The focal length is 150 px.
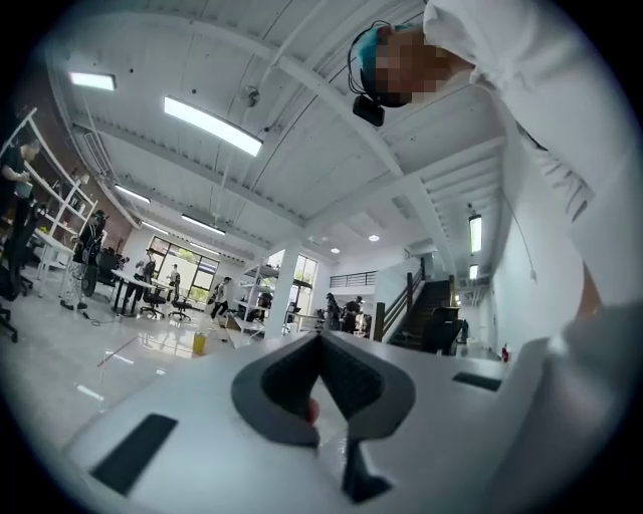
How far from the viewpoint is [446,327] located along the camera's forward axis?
1.284 m

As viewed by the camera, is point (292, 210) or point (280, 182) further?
point (292, 210)

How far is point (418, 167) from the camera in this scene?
1386mm

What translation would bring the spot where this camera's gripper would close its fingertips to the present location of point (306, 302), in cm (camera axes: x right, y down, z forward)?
(-51.0, 148.0, 488.3)

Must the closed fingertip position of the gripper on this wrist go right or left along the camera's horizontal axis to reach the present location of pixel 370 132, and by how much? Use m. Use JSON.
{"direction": "right", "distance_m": 0.438}

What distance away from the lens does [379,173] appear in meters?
1.729

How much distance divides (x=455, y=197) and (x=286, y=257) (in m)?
3.138

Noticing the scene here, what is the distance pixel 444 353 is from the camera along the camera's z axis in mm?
1300

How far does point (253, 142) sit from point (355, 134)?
103.0 centimetres

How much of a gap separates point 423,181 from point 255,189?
253.7 cm

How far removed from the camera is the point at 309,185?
6.981 ft

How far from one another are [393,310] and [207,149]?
4.963m

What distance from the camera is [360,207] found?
6.736ft

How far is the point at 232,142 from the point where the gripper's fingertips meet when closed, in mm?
1769

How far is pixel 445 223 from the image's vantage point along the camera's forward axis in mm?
2215

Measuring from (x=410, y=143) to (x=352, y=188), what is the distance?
0.978 metres

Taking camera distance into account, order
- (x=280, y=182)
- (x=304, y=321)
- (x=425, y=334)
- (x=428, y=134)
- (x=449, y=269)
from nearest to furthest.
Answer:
(x=428, y=134) → (x=425, y=334) → (x=280, y=182) → (x=449, y=269) → (x=304, y=321)

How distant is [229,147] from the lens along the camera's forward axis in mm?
1560

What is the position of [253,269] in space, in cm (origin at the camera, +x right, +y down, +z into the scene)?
(-148.1, 26.3, 313.2)

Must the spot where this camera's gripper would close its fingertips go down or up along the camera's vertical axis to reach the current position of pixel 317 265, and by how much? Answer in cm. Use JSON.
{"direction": "down", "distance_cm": 22.9}

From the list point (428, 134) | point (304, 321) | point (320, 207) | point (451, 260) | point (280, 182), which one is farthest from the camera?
point (304, 321)

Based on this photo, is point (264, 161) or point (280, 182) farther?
point (280, 182)

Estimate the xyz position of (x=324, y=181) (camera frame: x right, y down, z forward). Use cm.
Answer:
(3.2, -109.0, 202.4)

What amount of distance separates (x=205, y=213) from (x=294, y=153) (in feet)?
9.248

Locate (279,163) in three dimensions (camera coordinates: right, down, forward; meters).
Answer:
(-0.561, -1.268, 1.802)

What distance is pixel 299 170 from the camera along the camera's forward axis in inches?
74.42

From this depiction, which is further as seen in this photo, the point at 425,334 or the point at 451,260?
the point at 451,260
